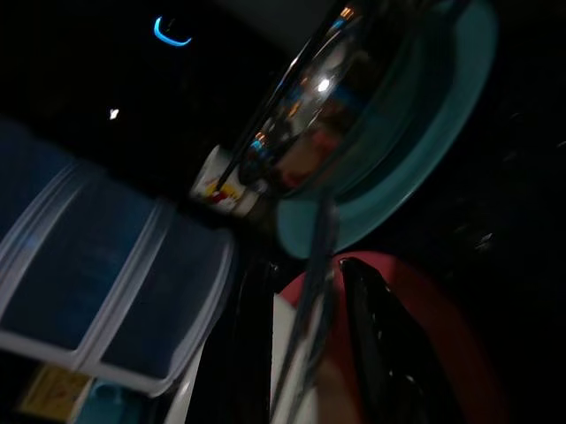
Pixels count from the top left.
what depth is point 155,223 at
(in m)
Point 155,223 is at a depth of 0.417 meters.

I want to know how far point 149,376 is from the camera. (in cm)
The depth of point 149,376 is 41.1 centimeters.

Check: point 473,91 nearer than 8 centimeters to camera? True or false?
false

